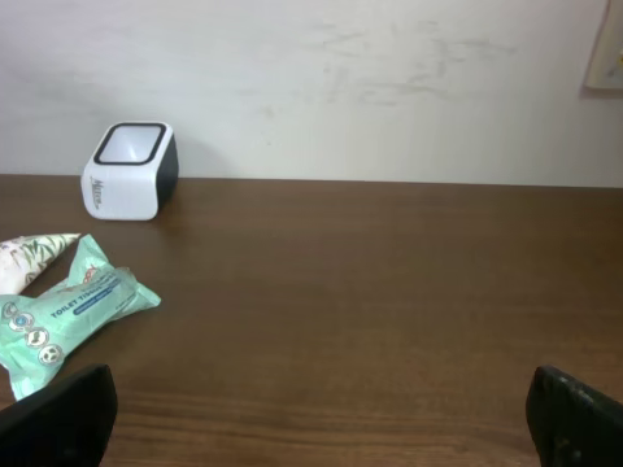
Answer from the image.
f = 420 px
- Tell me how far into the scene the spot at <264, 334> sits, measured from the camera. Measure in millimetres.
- 349 millimeters
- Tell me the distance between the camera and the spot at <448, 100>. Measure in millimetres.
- 566 millimeters
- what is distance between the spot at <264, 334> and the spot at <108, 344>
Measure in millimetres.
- 124 millimeters
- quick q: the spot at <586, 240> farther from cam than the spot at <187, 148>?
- nope
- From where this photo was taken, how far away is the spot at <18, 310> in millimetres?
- 295 millimeters
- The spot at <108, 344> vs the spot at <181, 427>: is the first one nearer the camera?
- nope
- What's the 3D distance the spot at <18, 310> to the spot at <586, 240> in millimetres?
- 558 millimeters
